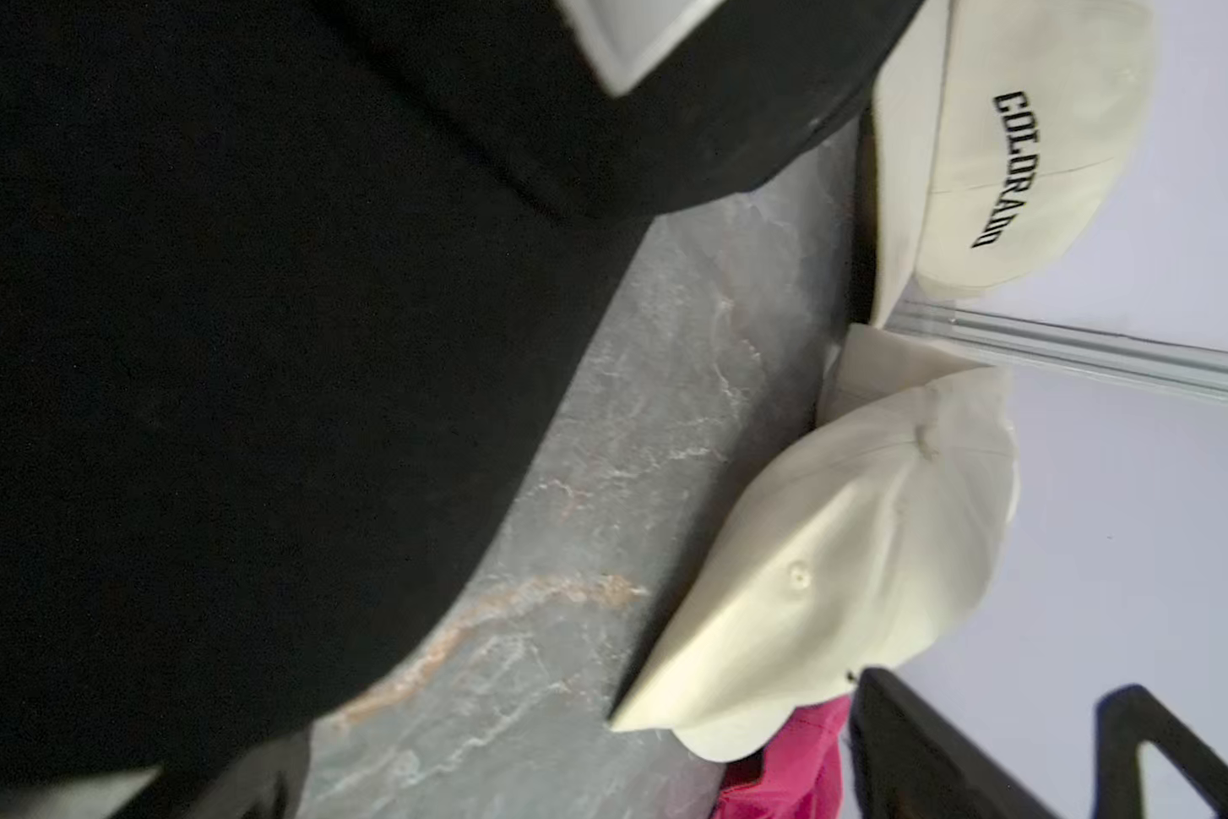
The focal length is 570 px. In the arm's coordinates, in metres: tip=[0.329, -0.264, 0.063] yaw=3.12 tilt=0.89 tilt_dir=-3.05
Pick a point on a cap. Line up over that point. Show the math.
Cap: pixel (1013, 84)
Spot straight below the gripper: (404, 578)
Gap right in the picture ~ 0.341 m
Gap up in the picture ~ 0.104 m
Picture right, in the arm's axes = (cos(yaw), sin(yaw)) = (cos(3.12), sin(3.12)) = (-1.000, 0.022)
Picture up, in the arm's axes = (-sin(yaw), cos(yaw)) = (-0.022, -1.000)
Move = gap right * picture right + gap up * picture up = 0.341 * (-1.000, 0.022) + 0.104 * (-0.022, -1.000) = (-0.343, -0.096) m
New position = tip + move = (0.329, -0.264) + (-0.343, -0.096) = (-0.014, -0.360) m
Length of the move = sqrt((-0.343)**2 + (-0.096)**2) = 0.356 m
Lined up before moving (within 0.02 m)? 0.356 >= 0.02, so no
